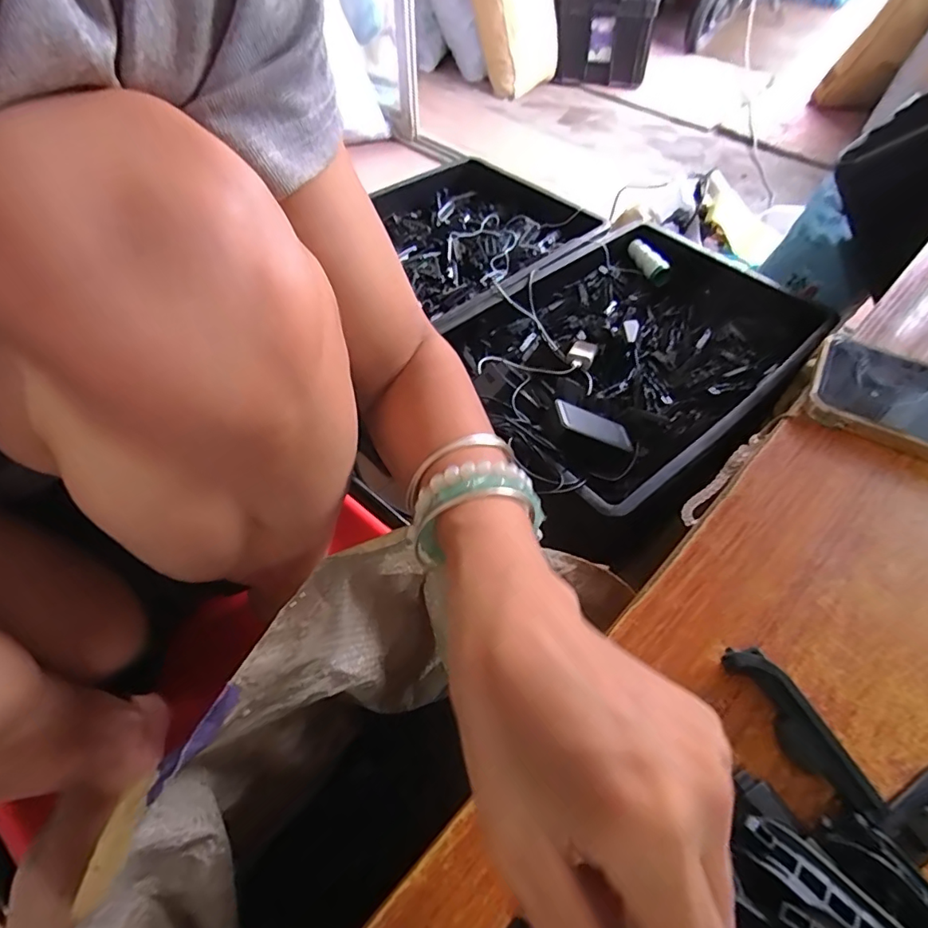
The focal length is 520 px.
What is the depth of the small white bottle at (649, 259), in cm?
98.7
